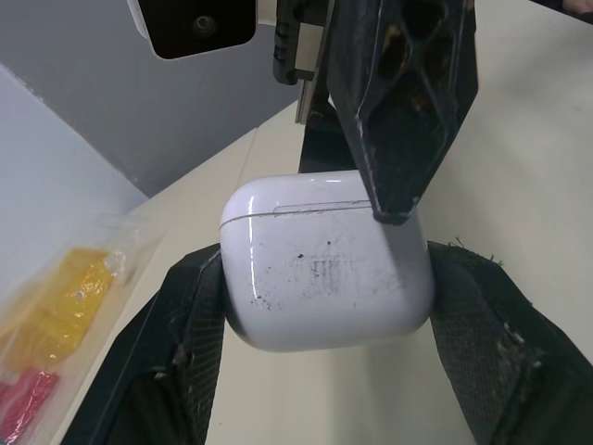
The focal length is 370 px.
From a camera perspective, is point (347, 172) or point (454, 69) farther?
point (347, 172)

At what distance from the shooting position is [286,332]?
0.08 m

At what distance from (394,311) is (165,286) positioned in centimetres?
5.0

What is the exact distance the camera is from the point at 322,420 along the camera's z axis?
18.8cm

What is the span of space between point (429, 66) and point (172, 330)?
0.06 meters

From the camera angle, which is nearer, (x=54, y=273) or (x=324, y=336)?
(x=324, y=336)

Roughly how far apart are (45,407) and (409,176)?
18.49 inches

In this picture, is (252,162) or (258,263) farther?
(252,162)

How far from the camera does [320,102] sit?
0.13 metres

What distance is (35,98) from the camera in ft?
2.24

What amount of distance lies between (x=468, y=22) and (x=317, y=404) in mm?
190

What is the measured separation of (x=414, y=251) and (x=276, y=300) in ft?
0.11

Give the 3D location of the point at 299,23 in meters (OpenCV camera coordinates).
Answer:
(0.001, -0.063, 0.115)

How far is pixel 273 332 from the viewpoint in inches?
3.22

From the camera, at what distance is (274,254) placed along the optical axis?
0.272ft

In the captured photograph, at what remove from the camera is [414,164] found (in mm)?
65

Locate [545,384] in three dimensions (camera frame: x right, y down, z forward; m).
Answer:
(0.041, 0.027, 0.059)

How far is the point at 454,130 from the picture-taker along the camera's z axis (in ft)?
0.21

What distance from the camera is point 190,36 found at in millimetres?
123

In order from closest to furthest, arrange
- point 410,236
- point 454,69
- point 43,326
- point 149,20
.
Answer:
point 454,69, point 410,236, point 149,20, point 43,326

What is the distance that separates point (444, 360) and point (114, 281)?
1.624 ft

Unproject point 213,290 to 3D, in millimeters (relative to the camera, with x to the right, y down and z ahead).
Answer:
(-19, 16, 83)

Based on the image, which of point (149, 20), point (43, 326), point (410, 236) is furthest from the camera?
point (43, 326)
